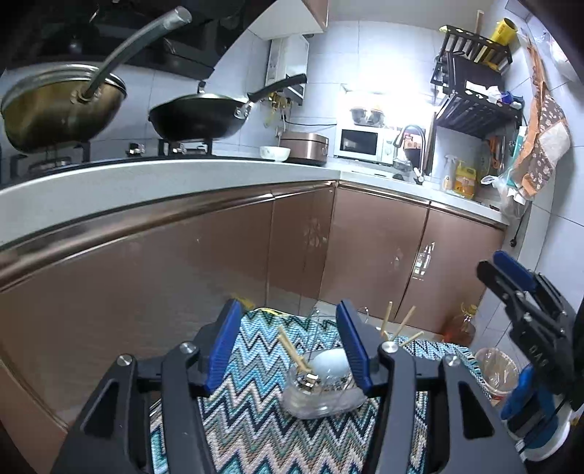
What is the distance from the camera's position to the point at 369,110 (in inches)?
49.73

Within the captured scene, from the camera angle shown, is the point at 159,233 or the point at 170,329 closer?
the point at 159,233

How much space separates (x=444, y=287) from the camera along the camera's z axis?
35.45 inches

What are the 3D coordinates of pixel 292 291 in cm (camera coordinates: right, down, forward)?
(1.5, 16.6, 80.2)

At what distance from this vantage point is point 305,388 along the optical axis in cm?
23.6

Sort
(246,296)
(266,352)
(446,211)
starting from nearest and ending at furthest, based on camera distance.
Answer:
(266,352), (246,296), (446,211)

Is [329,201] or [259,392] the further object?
[329,201]

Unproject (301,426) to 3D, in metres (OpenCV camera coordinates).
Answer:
(0.019, 0.273, 0.256)

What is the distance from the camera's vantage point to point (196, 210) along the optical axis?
29.7 centimetres

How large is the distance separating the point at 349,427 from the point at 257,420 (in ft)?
0.47

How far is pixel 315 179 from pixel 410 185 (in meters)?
0.48

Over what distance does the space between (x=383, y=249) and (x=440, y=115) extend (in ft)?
2.94

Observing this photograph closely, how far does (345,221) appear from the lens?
41.30 inches

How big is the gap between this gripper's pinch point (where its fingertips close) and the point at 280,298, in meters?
0.59

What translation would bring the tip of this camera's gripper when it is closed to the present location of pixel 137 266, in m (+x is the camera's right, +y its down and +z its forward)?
(-0.181, -0.010, 0.093)

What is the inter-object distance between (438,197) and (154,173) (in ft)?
3.35

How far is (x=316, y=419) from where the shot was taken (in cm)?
27.0

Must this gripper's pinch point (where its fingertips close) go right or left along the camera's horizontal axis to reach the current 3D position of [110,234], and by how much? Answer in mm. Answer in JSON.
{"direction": "left", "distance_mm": 188}

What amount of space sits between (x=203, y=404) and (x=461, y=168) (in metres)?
1.67

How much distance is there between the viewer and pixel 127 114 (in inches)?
20.99

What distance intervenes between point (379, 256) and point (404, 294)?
0.24m

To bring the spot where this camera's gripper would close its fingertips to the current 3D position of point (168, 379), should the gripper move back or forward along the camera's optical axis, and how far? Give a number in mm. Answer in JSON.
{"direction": "back", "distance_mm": 72}

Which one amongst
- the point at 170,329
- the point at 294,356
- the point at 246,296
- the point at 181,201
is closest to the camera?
the point at 294,356

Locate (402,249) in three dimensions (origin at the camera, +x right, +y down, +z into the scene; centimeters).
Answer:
(53.2, 1.8, 96.1)

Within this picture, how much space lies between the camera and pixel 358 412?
0.920 ft

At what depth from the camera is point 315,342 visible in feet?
1.45

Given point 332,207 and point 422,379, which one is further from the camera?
point 332,207
